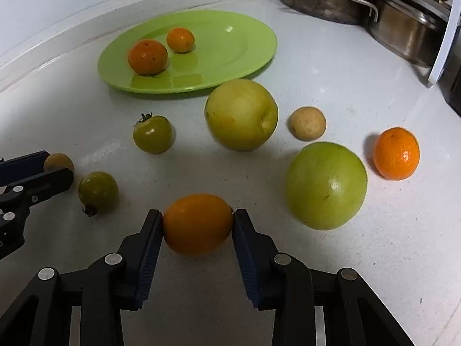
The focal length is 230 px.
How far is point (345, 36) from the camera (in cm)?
28.6
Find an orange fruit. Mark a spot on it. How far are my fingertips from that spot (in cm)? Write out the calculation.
Where the fingertips would meet: at (199, 216), depth ≈ 12.9 cm
Orange fruit: at (197, 224), depth ≈ 10.7 cm
Forward = object depth - fingertip depth = 10.7 - 12.9 = -2.2 cm
Right of the fingertips ≈ -0.1 cm
Down from the fingertips ≈ -0.2 cm
Straight-line distance = √(forward² + right² + down²) = √((-2.2)² + (-0.1)² + (-0.2)²) = 2.2 cm
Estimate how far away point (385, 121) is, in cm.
17.1
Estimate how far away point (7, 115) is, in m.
0.261
